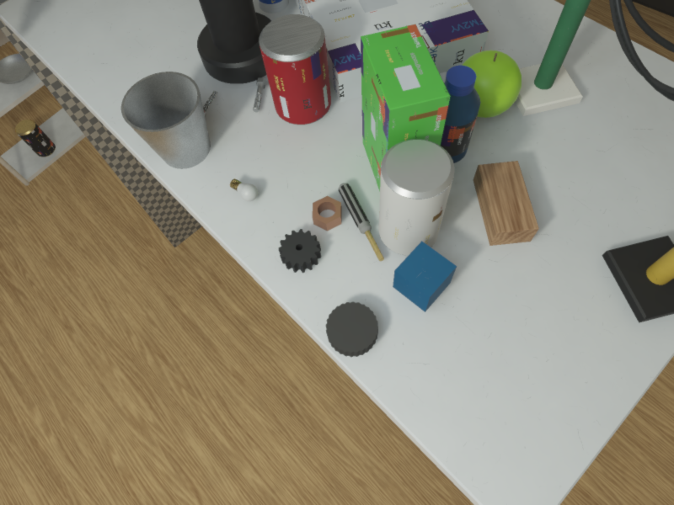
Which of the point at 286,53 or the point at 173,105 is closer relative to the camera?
the point at 286,53

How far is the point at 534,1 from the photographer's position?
2.289 ft

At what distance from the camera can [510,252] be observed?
0.525 m

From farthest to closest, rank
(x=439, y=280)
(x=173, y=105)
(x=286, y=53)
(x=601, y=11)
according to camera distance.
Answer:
(x=601, y=11) → (x=173, y=105) → (x=286, y=53) → (x=439, y=280)

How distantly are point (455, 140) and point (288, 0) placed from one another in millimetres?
374

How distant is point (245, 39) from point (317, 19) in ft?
0.319

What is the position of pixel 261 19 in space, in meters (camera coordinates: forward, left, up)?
(0.663, 0.103, 0.319)

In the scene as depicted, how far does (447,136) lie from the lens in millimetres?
537

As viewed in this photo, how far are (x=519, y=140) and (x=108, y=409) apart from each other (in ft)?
3.995

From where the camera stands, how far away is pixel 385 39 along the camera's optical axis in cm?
45.7

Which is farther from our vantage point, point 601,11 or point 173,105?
point 601,11

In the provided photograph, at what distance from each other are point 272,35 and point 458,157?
0.833 feet

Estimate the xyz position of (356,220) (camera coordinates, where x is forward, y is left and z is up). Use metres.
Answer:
(0.540, -0.022, 0.036)

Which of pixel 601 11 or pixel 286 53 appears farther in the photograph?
pixel 601 11

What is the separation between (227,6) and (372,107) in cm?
23.9

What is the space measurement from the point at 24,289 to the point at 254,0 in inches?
47.22

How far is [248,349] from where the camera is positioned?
52.64 inches

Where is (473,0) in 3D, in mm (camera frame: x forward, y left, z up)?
(706, -199, 368)

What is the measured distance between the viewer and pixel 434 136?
0.468 metres

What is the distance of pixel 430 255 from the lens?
48.1 cm

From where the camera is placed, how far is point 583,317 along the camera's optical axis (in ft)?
1.601

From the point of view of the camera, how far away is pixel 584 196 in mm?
550

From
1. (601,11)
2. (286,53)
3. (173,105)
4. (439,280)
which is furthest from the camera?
(601,11)
